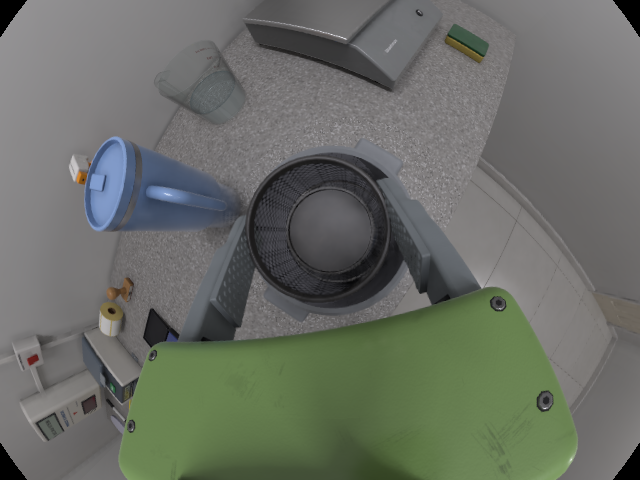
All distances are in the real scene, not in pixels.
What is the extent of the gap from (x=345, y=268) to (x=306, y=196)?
0.078 metres

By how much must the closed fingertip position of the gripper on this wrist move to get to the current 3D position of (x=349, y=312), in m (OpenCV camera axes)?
(0.033, 0.094, 0.078)

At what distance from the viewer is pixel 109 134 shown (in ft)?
0.916

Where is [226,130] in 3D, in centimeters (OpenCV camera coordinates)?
(-18.4, -21.5, 38.7)

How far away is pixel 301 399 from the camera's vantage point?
36 mm

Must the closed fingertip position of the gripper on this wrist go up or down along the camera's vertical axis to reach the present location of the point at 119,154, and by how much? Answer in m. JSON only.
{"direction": "up", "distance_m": 0.060}

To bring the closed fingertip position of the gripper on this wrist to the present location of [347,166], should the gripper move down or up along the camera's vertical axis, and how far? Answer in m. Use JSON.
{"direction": "up", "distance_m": 0.019}

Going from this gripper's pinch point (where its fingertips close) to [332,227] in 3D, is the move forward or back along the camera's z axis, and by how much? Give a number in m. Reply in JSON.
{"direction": "forward", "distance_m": 0.070}

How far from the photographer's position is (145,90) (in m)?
0.295

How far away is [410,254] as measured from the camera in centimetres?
9.0

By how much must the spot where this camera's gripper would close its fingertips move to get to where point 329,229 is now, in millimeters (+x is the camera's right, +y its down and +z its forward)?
(12, 10, 71)

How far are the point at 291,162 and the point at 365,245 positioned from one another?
0.386 ft

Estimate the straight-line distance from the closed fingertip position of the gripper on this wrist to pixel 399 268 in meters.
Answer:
0.119

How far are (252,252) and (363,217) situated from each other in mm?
119

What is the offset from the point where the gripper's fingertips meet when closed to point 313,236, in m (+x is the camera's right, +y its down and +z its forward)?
(-0.003, 0.017, 0.073)

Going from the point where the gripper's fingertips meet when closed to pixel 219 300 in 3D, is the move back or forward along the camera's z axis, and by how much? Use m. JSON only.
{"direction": "back", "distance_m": 0.058}

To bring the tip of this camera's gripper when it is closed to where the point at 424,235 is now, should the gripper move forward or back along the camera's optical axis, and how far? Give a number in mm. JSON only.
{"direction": "back", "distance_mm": 65}

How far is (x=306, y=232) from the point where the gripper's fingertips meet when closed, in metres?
0.075

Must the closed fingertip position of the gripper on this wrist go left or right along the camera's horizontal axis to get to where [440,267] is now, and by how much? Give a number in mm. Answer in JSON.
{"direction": "right", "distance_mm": 42}

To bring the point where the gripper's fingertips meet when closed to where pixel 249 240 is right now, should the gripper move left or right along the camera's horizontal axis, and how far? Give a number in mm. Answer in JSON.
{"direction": "left", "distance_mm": 37}
